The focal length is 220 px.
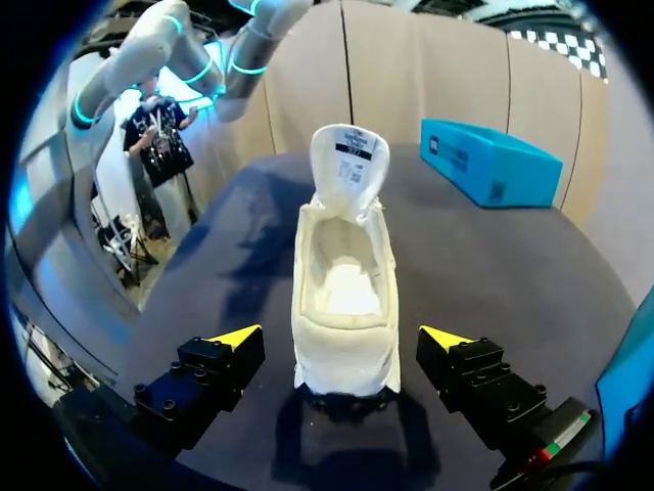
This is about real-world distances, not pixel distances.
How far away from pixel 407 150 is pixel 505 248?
571 mm

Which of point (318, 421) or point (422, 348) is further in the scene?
point (318, 421)

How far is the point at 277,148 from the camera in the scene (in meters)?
1.706

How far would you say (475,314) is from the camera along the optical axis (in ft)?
0.665

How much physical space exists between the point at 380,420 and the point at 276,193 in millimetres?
485

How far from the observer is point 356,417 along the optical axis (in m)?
0.141

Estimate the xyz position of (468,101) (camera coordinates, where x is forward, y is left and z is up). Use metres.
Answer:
(1.205, -1.035, 1.221)

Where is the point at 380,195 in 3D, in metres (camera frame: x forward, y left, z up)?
(0.433, -0.082, 0.116)

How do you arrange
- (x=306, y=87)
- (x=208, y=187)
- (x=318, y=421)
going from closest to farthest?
(x=318, y=421) → (x=306, y=87) → (x=208, y=187)

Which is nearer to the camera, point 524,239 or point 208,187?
point 524,239

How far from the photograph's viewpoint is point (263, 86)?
4.418ft

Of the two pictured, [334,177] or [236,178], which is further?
[236,178]

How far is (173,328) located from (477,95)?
6.985 feet

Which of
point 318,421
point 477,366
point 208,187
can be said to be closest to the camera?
point 477,366

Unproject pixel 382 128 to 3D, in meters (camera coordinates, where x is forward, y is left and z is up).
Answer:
(1.449, -0.318, 0.953)

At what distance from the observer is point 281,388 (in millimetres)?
165

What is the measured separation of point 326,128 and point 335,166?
0.121ft

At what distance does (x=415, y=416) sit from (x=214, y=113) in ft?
7.053

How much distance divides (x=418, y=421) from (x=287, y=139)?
193.1 cm

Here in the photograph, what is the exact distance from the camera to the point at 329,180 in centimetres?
19.3

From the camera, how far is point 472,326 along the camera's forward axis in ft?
0.630

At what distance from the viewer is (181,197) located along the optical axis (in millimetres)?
1213

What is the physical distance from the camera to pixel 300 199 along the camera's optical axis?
44.6 cm
